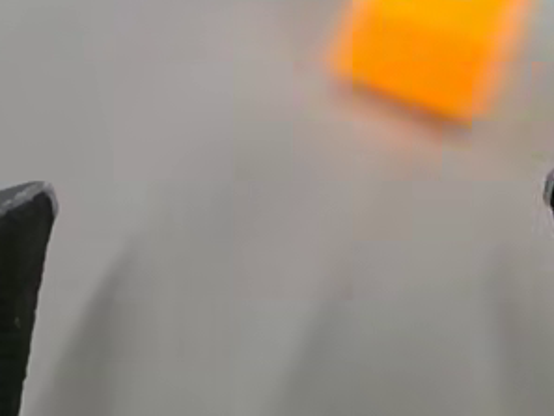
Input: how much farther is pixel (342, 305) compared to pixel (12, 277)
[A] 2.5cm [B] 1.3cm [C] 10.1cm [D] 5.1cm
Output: [D]
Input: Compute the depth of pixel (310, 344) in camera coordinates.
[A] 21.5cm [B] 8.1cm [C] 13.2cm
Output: [C]
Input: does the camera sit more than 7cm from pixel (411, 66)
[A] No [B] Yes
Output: [B]
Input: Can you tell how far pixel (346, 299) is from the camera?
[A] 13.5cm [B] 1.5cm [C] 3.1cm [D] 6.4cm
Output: [A]
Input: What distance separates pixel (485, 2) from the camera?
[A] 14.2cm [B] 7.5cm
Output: [A]
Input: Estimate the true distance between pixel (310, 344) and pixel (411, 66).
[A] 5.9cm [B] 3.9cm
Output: [A]
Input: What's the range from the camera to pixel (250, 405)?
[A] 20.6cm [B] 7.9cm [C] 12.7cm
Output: [C]
